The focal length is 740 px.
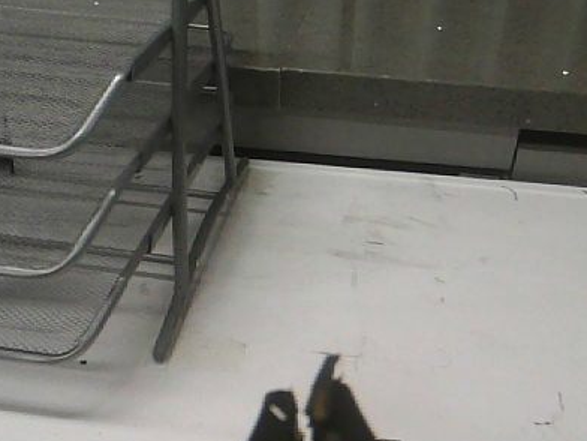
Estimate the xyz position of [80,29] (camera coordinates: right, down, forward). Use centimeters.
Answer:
(-15.3, -13.7, 53.8)

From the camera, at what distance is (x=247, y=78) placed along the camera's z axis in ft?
2.204

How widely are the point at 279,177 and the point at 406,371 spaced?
0.887 feet

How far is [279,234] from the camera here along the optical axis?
24.01 inches

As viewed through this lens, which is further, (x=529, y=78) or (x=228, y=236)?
(x=529, y=78)

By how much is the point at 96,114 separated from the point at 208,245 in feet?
0.730

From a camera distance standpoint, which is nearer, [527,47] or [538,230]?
[538,230]

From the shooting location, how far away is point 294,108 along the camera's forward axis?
68.4 centimetres

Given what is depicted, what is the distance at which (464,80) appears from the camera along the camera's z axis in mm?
657

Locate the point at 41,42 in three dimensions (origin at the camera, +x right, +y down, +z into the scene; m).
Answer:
(-0.173, -0.121, 0.513)

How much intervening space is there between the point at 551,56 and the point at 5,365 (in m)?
0.556

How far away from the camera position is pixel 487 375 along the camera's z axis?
47.4 centimetres

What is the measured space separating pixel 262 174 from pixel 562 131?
0.272 meters

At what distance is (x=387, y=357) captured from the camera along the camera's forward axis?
48.6 cm

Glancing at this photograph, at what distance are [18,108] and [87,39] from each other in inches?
4.54

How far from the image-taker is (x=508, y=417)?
1.455ft

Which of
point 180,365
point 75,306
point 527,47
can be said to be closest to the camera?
point 180,365

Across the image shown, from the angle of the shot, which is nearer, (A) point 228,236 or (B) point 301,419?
(B) point 301,419

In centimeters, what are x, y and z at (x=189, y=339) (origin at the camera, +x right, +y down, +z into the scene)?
(-7.0, 8.0, 49.6)

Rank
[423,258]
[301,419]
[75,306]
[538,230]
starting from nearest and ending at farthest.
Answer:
[301,419], [75,306], [423,258], [538,230]

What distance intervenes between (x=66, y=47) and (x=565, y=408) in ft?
1.313

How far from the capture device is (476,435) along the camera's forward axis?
1.411ft

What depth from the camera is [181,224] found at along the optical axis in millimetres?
503
